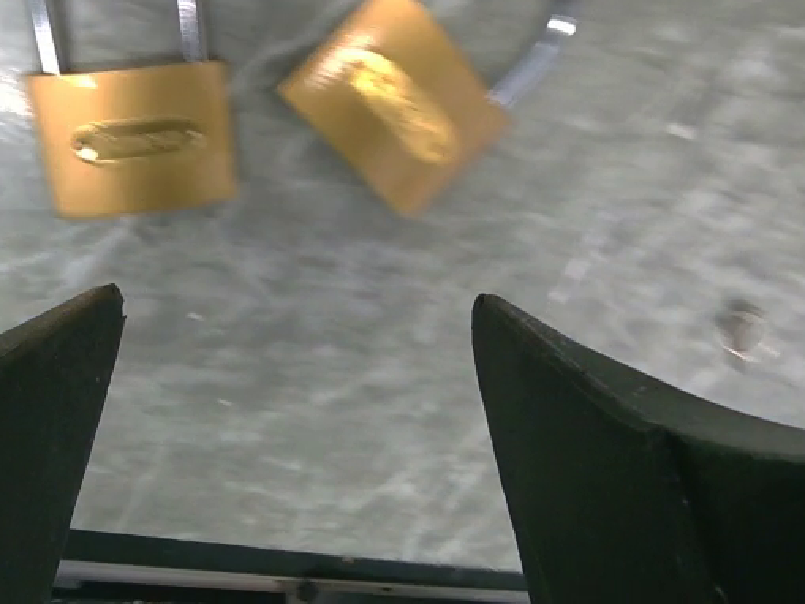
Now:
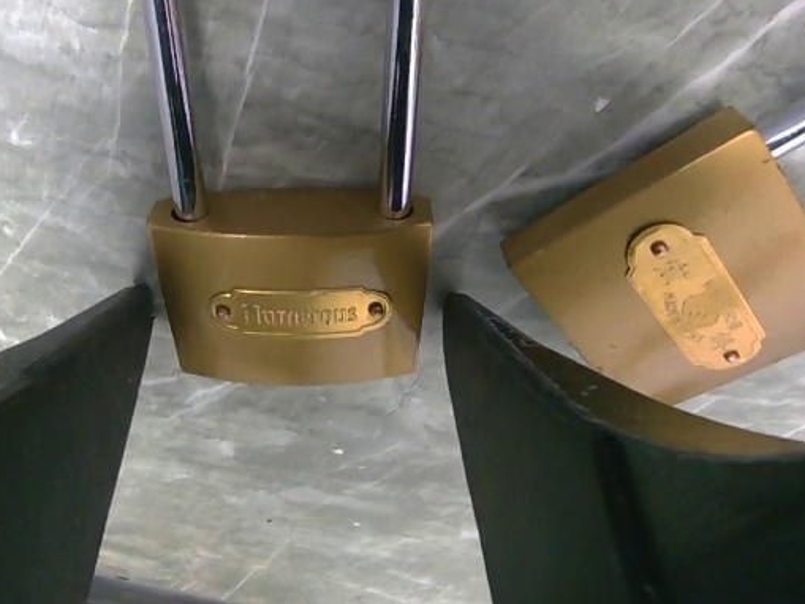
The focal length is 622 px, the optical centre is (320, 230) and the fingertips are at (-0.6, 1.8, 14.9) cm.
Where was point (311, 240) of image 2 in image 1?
[141, 74]
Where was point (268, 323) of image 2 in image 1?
[117, 150]
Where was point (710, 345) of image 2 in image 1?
[420, 141]
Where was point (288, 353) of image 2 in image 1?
[136, 177]
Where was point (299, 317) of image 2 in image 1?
[140, 142]
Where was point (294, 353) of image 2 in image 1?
[141, 176]
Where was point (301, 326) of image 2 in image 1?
[143, 151]
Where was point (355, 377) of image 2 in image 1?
[190, 199]
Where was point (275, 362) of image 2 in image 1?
[128, 188]
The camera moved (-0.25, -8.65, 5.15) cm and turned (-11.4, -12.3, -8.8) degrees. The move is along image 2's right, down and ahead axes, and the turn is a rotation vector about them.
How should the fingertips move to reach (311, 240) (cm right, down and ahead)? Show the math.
In image 1: (141, 74)
Lens distortion: small
Corrected for the turn = (141, 74) rotated by (11.4, 12.3, 8.8) degrees = (307, -75)
Disparity in y = -75 - 240 = -315 px
Pixels from centre = -75 - 230 = -305 px
Depth = (focal length * move down - pixels from centre * move ahead) / disparity = (622 * (-8.65) - (-305) * 5.15) / (-315) = (-5380.3 - (-1570.75)) / (-315) = -3809.55 / (-315) = 12.1 cm
Right of the camera = (x - centre x) * depth / focal length = (311 - 320) * 12.1 / 622 = -0.2 cm
Down from the camera = (y - centre y) * depth / focal length = (240 - 230) * 12.1 / 622 = 0.2 cm
Offset = (right, down, depth) - fingertips = (-0.2, 0.2, 12.1) - (-0.6, 1.8, 14.9) = (0.4, -1.6, -2.8) cm
Between the fingers? no
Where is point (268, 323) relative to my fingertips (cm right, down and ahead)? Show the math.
In image 1: (117, 150)
Lens distortion: small
Corrected for the turn = (117, 150) rotated by (11.4, 12.3, 8.8) degrees = (275, 5)
Disparity in y = 5 - 323 = -318 px
Pixels from centre = 5 - 230 = -225 px
Depth = (focal length * move down - pixels from centre * move ahead) / disparity = (622 * (-8.65) - (-225) * 5.15) / (-318) = (-5380.3 - (-1158.75)) / (-318) = -4221.55 / (-318) = 13.3 cm
Right of the camera = (x - centre x) * depth / focal length = (268 - 320) * 13.3 / 622 = -1.1 cm
Down from the camera = (y - centre y) * depth / focal length = (323 - 230) * 13.3 / 622 = 2.0 cm
Offset = (right, down, depth) - fingertips = (-1.1, 2.0, 13.3) - (-0.6, 1.8, 14.9) = (-0.5, 0.2, -1.6) cm
Between the fingers? maybe
